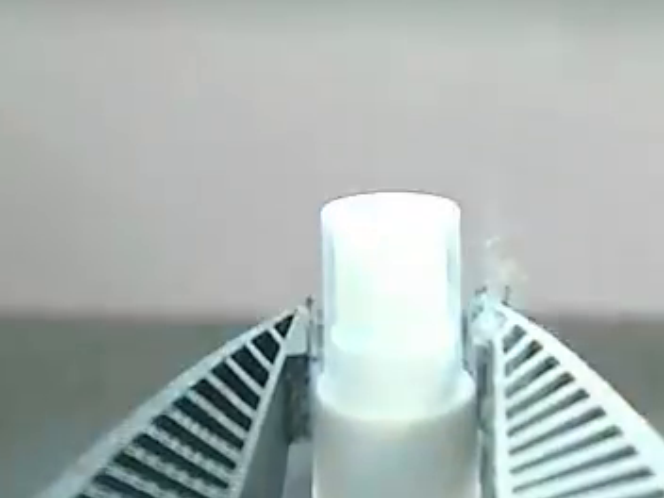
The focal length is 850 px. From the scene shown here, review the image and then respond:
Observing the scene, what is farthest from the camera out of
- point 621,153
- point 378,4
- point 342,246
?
point 621,153

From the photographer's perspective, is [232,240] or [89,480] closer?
[89,480]

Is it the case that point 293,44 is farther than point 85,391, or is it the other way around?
point 85,391

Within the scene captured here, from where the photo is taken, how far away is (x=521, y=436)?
0.10 m

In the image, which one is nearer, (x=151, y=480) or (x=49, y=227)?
(x=151, y=480)

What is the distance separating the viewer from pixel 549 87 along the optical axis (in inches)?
18.84

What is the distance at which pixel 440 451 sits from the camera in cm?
12.3

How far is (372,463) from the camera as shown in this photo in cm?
12.3

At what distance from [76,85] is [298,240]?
16.2 cm

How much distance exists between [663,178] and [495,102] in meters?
0.12

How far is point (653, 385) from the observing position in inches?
20.58

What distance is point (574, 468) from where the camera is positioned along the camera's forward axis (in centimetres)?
9.6

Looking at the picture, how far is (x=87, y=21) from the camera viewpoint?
1.511ft

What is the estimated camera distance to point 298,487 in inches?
18.34

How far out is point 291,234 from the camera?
538mm

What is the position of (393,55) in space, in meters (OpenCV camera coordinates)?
(0.034, -0.108, 0.467)

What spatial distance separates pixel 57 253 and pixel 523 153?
0.30 meters

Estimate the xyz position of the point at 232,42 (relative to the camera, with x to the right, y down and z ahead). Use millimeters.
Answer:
(-55, -114, 465)

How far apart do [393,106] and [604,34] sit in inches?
4.82

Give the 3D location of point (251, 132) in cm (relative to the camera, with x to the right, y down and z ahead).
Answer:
(-4.7, -6.8, 49.8)

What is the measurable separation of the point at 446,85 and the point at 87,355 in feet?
0.92

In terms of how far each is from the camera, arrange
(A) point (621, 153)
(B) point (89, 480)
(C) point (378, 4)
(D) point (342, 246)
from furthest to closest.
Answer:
(A) point (621, 153)
(C) point (378, 4)
(D) point (342, 246)
(B) point (89, 480)

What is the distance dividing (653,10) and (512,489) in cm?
41.7
